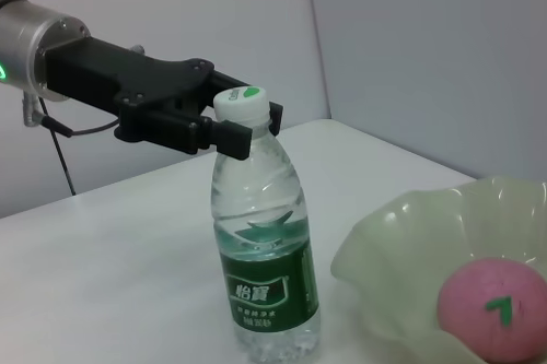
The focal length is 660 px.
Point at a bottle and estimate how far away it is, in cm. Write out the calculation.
Position in the image: (258, 208)
Edges: (216, 234), (307, 221)
Size in pixels = √((307 - 216)² + (234 - 221)²) = 92 px
Real size ≈ 5.7 cm
Depth = focal length · real size / size in pixels = 660 · 5.7 / 92 = 40.9 cm
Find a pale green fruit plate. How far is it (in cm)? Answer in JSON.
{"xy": [399, 254], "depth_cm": 49.1}
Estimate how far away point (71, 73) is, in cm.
40.0
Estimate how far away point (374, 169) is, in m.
0.72
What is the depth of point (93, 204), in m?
0.77
